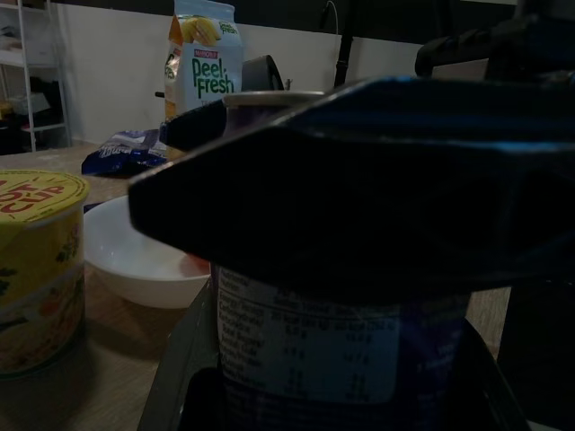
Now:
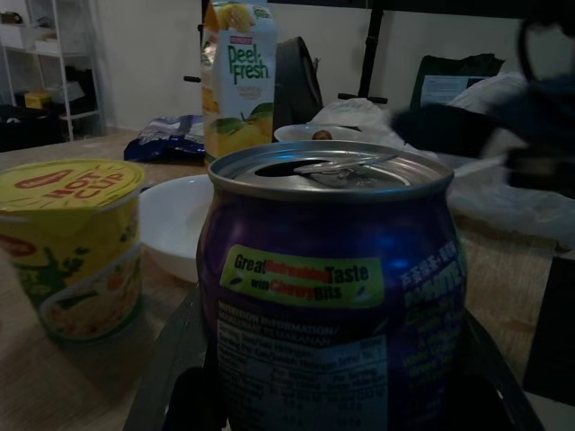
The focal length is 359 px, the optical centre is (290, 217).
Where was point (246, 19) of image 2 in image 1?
[212, 33]
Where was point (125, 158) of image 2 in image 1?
[82, 172]
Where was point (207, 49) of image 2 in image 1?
[171, 62]
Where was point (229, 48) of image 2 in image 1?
[193, 61]
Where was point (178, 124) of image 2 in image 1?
[142, 138]
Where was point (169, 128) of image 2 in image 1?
[133, 142]
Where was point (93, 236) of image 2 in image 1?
[23, 255]
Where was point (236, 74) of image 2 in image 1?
[201, 87]
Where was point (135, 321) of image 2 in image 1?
[74, 349]
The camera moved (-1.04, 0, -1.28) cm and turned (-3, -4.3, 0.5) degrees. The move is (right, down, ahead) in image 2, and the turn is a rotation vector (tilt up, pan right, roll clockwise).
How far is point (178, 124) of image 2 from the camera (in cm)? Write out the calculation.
Same point in image 1: (142, 138)
Lens distortion: small
With the camera's turn undone = (142, 138) rotated by (3, 4.3, -0.5) degrees = (170, 122)
Shift in x = 170 − 178 = -8 px, too small to triangulate
Depth ≈ 63.1 cm
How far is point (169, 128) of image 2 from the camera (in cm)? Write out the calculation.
Same point in image 1: (133, 142)
Lens distortion: small
With the camera's turn undone = (133, 142) rotated by (3, 4.3, -0.5) degrees = (162, 126)
Shift in x = 162 − 169 = -7 px, too small to triangulate
Depth ≈ 60.2 cm
